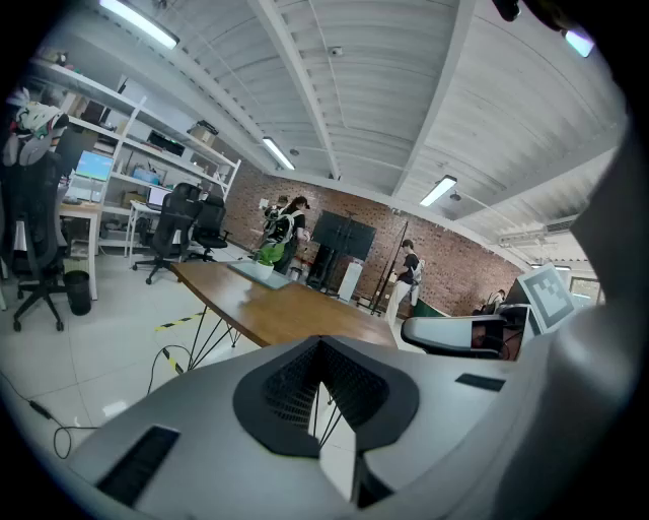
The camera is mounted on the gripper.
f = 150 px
> Which of the point at column 249, row 259 and the point at column 253, row 226 is the camera farther from?
My answer is the point at column 253, row 226.
> Which of the point at column 194, row 360 and the point at column 385, row 210 is the camera farther from?
My answer is the point at column 385, row 210.
> Which of the point at column 320, row 240 and the point at column 242, row 174 is the camera farther from?
My answer is the point at column 242, row 174.
> Report the point-to-point distance between the point at column 242, row 174 and the point at column 194, row 360. [meters]
That's roughly 5.44m.
> Roughly how far is the point at column 284, row 140 from the point at column 253, row 226 in the actual scene, in meters?
I'd say 2.53m.
> quick q: the point at column 284, row 140 under 6.2m from the cam?
Yes
> Between the point at column 249, row 259 and the point at column 385, row 210, what's the distance, in meters?
That's roughly 3.59m.
